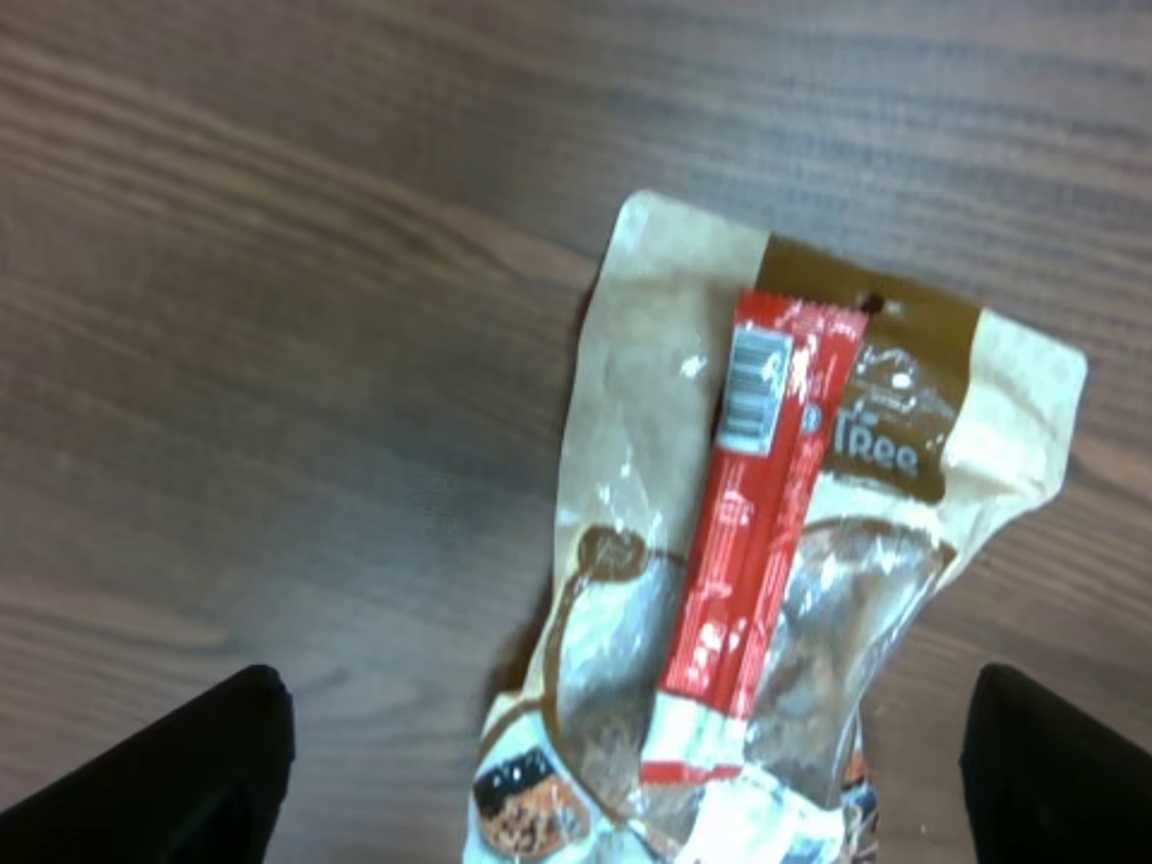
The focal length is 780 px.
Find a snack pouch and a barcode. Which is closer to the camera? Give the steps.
Snack pouch: pixel (951, 421), depth: about 23.1 cm
Barcode: pixel (764, 346), depth: about 20.6 cm
Compare the depths: 20.6 < 23.1
Closer to the camera: barcode
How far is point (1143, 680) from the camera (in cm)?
28.1
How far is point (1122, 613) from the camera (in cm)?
27.2
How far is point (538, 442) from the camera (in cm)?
24.9
